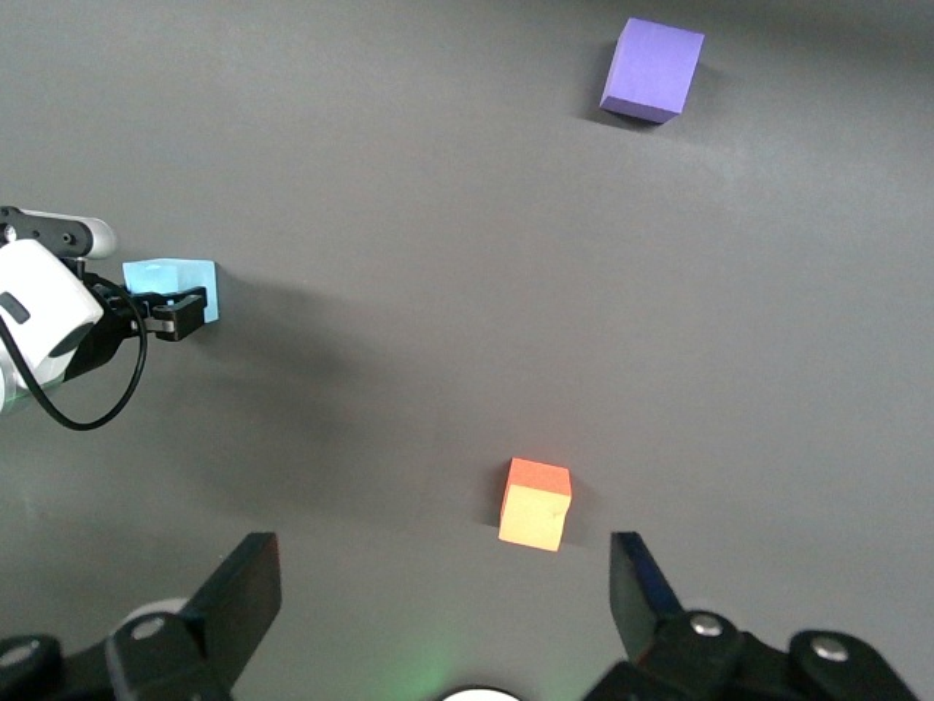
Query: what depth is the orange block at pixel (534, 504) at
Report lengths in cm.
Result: approx. 54.3 cm
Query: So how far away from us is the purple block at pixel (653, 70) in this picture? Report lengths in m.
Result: approx. 0.448 m
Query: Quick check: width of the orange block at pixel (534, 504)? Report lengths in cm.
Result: approx. 6.1 cm
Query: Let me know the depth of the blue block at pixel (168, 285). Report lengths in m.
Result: approx. 0.534 m
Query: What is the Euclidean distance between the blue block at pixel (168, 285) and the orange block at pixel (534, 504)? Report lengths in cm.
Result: approx. 40.7 cm
